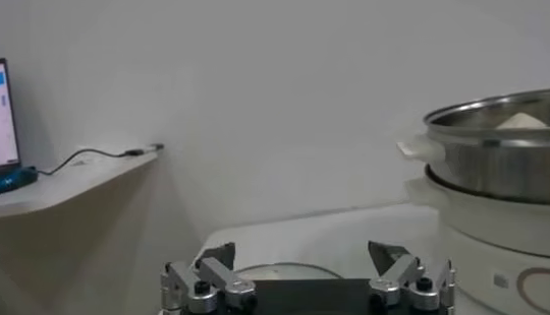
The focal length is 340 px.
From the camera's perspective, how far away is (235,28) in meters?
0.698

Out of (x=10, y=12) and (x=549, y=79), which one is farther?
(x=10, y=12)

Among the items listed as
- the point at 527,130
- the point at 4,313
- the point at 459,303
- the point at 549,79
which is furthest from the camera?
the point at 4,313

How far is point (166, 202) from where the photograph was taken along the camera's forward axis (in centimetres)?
79.5

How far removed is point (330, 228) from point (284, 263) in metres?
0.146

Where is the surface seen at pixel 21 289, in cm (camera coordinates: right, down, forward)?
(-67.3, 35.0, 89.0)

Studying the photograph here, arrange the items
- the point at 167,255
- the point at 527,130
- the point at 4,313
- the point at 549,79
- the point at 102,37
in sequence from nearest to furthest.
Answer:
the point at 527,130, the point at 549,79, the point at 102,37, the point at 167,255, the point at 4,313

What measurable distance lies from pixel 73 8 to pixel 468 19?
80.9cm

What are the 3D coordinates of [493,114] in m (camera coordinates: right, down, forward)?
(0.335, -0.066, 0.501)

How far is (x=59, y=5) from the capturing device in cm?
73.4

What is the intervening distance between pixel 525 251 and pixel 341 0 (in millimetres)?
541

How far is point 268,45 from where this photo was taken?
697mm

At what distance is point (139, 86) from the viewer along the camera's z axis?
2.454 feet

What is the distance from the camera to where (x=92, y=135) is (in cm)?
78.4

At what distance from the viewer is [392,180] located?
2.377 feet

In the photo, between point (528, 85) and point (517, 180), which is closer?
point (517, 180)

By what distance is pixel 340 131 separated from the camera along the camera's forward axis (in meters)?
0.715

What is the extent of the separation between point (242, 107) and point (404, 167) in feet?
1.226

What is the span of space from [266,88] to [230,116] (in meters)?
0.098

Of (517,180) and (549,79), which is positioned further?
(549,79)

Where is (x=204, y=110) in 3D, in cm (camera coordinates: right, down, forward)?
(-15.4, -10.3, 74.0)

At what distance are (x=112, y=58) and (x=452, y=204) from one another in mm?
720

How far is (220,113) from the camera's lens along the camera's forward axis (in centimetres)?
73.8
